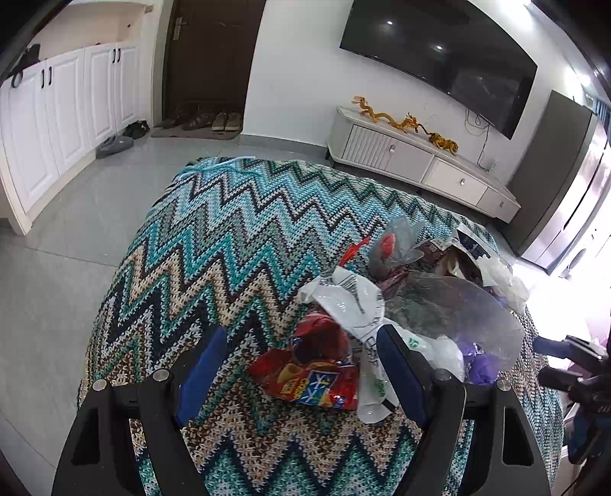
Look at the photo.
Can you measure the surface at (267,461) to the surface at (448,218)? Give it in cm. 44.2 centimetres
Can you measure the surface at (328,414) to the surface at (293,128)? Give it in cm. 162.8 centimetres
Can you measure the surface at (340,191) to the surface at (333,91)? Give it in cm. 129.8 centimetres
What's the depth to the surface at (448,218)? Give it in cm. 36.7 centimetres
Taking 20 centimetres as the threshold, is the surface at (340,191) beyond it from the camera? yes
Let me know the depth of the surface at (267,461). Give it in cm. 11.0 centimetres
